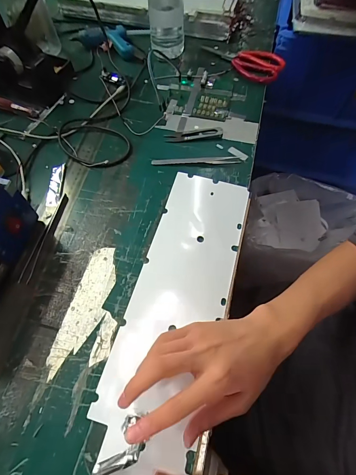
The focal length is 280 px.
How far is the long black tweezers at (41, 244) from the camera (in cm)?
40.1
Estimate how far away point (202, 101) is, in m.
0.539
